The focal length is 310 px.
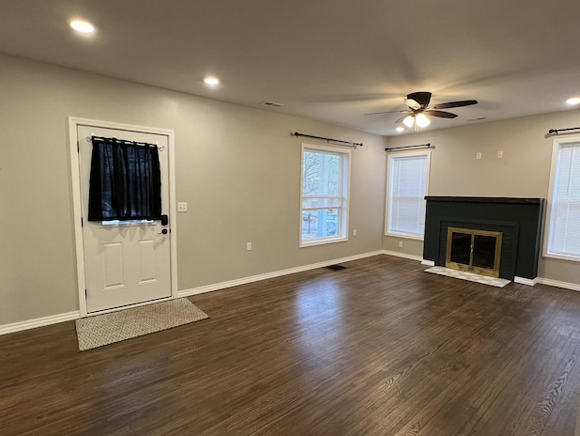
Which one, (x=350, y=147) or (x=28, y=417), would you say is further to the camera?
(x=350, y=147)

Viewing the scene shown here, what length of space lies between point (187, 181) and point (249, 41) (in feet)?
6.49

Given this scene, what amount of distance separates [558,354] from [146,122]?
4.70 metres

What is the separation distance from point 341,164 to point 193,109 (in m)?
3.01

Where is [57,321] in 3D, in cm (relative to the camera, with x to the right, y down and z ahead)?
(-240, 107, 314)

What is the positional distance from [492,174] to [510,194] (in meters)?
0.44

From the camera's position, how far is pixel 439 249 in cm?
565

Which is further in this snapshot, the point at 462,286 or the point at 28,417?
the point at 462,286

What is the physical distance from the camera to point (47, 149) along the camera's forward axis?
2989 millimetres

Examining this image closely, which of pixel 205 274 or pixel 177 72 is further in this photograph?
pixel 205 274

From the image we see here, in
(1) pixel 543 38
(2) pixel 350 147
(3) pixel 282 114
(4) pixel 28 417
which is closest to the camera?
(4) pixel 28 417

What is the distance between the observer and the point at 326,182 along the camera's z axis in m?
5.73

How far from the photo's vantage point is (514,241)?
474 cm

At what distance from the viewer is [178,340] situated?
284 centimetres

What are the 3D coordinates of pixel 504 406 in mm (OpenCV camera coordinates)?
(1432, 1257, 2040)

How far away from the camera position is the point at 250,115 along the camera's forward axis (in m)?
4.39

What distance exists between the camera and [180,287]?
12.9ft

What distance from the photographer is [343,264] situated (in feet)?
19.0

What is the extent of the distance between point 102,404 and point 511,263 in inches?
217

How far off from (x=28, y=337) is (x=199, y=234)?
1944 mm

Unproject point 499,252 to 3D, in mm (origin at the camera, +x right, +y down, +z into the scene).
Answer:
(3366, 549, 4908)

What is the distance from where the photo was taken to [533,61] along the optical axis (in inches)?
107

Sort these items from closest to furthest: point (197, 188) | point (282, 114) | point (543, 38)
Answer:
1. point (543, 38)
2. point (197, 188)
3. point (282, 114)
